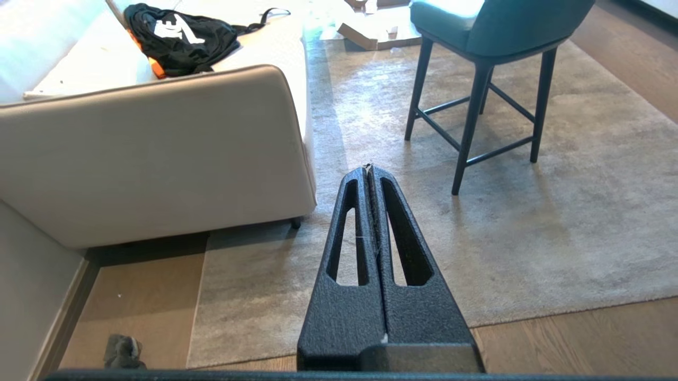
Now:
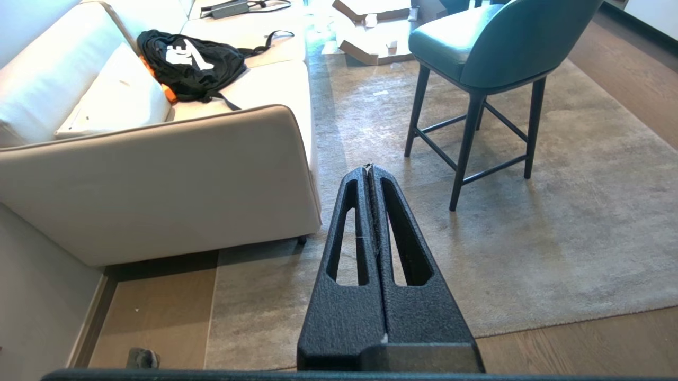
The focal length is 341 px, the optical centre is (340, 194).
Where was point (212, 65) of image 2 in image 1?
[203, 40]
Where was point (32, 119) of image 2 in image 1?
out of view
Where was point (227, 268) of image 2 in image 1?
[216, 253]
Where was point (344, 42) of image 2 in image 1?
[343, 25]
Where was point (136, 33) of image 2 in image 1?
[123, 5]
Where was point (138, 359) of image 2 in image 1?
[117, 345]
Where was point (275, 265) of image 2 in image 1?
[267, 250]
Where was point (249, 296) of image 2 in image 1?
[239, 281]
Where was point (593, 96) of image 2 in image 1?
[601, 80]
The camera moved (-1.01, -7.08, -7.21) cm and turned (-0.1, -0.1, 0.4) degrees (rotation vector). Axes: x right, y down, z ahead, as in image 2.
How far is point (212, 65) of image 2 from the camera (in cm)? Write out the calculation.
Same point in image 1: (203, 40)
Lens distortion: small
Corrected for the turn = (203, 40) rotated by (0.1, 0.1, -0.4) degrees = (203, 40)
Parallax in y = 40 - 65 = -25 px
Pixels from centre = 40 - 194 = -154 px
Depth = (focal length * move down - pixels from centre * move ahead) / parallax = (341 * (-7.08) - (-154) * (-7.21)) / (-25) = (-2414.28 - 1110.34) / (-25) = -3524.62 / (-25) = 141.0 cm
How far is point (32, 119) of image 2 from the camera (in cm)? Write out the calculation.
Same point in image 1: out of view, so can't triangulate
Depth by eye ≈ 88.9 cm
